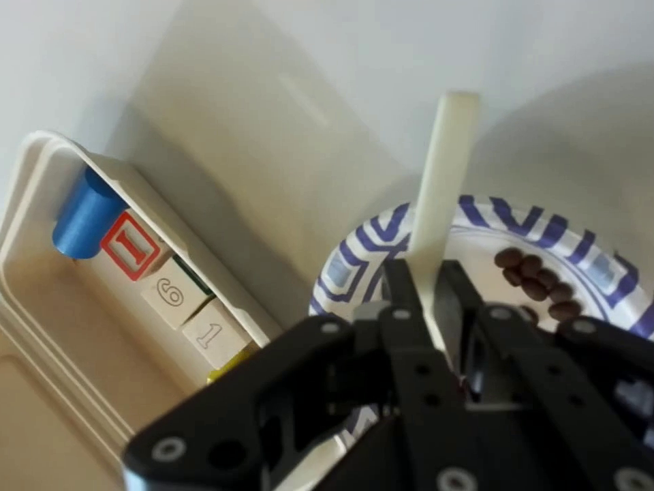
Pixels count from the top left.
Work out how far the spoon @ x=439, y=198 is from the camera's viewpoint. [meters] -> About 0.154 m from the camera.
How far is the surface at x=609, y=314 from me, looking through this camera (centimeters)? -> Somewhere near 17.9 cm.
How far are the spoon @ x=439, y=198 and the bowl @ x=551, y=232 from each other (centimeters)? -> Approximately 4.8 cm.
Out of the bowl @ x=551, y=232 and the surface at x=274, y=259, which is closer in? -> The nearer one is the bowl @ x=551, y=232.
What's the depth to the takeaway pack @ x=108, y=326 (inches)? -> 13.7 in from the camera.
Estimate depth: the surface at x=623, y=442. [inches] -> Looks like 3.0 in.
